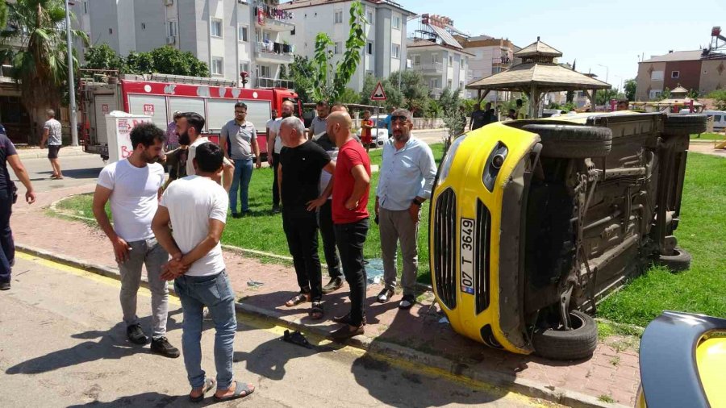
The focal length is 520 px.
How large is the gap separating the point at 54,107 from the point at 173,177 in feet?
80.6

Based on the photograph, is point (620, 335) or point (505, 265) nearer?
point (505, 265)

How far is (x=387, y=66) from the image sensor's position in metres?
58.2

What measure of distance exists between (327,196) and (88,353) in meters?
2.53

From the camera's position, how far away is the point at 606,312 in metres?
5.00

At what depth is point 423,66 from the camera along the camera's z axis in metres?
69.2

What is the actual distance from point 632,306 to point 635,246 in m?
0.89

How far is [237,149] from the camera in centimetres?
927

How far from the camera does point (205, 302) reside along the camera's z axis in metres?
3.62

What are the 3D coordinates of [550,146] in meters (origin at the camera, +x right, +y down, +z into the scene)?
(1.36, -0.42, 3.77)

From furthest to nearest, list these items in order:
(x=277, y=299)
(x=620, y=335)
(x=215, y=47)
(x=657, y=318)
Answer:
(x=215, y=47), (x=277, y=299), (x=620, y=335), (x=657, y=318)

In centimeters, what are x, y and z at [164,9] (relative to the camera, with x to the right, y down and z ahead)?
(-1502, -1472, 3931)

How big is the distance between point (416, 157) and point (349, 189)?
87 centimetres

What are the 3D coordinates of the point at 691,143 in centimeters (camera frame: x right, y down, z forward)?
(1755, -325, 2778)

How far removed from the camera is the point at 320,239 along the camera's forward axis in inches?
310

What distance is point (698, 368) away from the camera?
194cm

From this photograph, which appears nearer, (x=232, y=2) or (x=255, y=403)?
(x=255, y=403)

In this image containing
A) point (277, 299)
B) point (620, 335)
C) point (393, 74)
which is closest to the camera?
point (620, 335)

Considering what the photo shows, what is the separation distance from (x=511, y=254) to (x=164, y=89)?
15.2 m

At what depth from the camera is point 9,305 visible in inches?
216

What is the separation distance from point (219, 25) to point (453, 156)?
40154 millimetres

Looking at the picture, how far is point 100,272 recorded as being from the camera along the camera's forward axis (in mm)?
6598

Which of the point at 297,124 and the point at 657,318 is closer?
the point at 657,318
